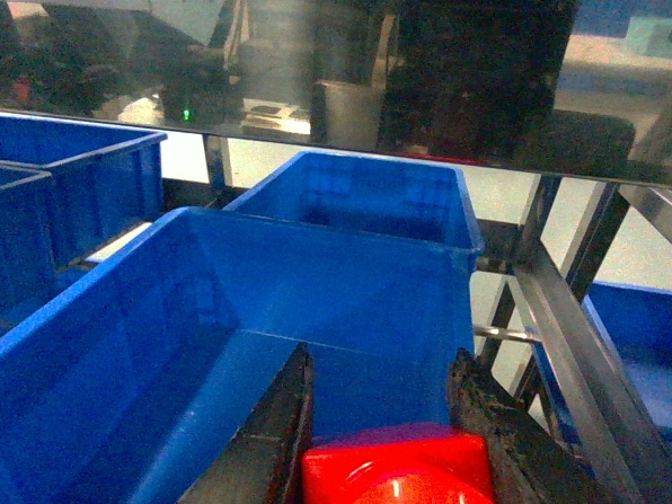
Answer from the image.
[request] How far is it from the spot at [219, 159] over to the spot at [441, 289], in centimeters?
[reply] 60.3 cm.
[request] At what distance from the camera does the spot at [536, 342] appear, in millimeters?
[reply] 730 mm.
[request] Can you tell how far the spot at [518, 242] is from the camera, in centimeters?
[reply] 90.4 cm.
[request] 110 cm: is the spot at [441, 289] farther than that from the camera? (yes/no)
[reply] No.
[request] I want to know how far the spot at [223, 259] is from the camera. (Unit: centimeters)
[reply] 54.0 cm.
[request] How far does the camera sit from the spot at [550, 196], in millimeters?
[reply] 840 mm.
